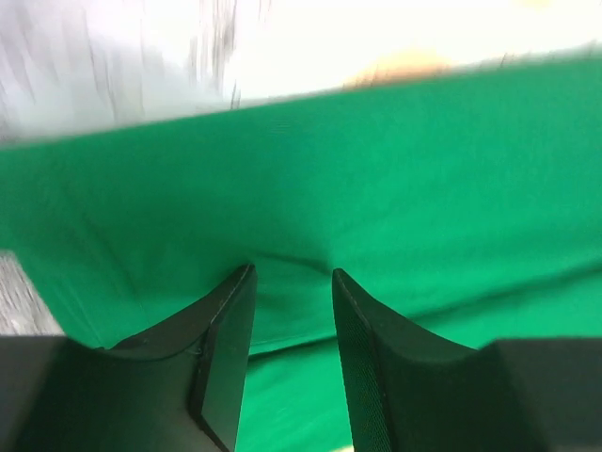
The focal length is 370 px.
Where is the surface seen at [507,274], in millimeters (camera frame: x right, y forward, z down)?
(104, 178, 22)

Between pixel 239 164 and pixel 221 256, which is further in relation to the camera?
pixel 221 256

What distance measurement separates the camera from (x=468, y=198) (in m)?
0.15

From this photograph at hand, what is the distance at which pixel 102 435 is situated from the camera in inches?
1.57

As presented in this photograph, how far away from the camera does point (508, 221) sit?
6.34 inches

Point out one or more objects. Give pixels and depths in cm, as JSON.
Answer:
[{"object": "green t-shirt", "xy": [422, 169], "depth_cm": 13.9}]

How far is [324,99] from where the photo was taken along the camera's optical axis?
11.6cm

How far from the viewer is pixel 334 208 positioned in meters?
0.14

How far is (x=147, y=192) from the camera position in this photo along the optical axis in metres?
0.12

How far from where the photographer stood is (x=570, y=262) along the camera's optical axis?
179 mm

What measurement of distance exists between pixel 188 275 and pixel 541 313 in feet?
0.59

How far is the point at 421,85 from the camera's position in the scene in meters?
0.12

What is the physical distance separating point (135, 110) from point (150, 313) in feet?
0.28

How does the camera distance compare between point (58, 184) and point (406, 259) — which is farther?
point (406, 259)

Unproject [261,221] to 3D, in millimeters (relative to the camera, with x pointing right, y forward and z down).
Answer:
(-12, 138, -3)

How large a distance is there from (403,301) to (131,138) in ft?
0.44

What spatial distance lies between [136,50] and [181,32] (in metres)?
0.01

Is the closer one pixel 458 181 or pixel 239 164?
pixel 239 164
